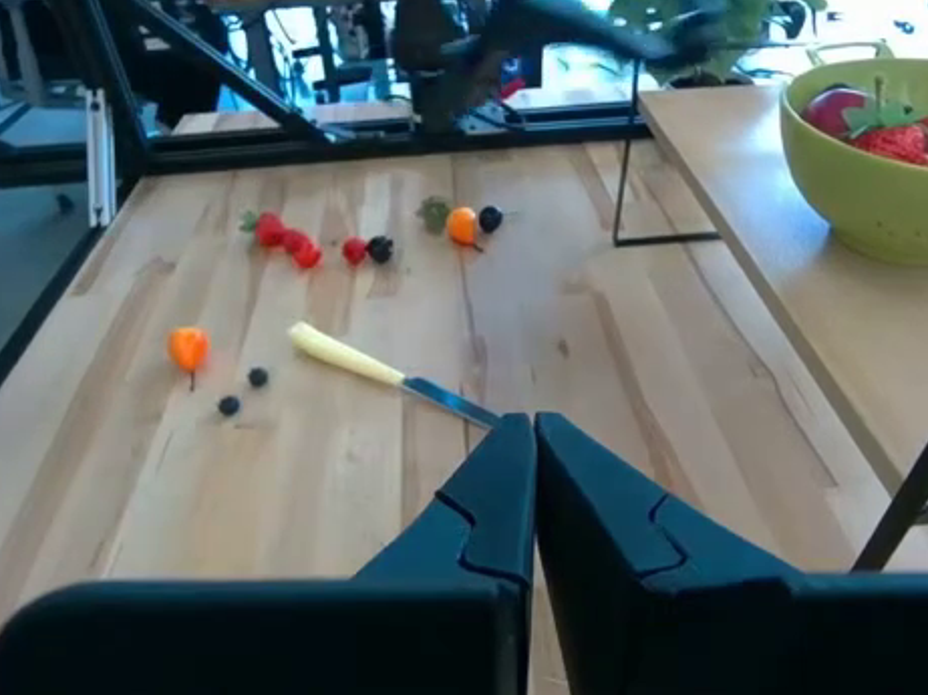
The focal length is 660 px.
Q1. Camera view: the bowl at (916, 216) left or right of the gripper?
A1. right

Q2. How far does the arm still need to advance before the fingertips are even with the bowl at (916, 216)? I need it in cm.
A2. 19 centimetres

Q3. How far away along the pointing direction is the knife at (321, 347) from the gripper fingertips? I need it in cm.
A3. 38 centimetres

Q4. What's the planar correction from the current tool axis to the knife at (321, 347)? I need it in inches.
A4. left 5 inches, down 5 inches

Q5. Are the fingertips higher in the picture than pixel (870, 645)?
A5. yes

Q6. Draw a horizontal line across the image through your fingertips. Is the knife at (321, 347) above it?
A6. yes

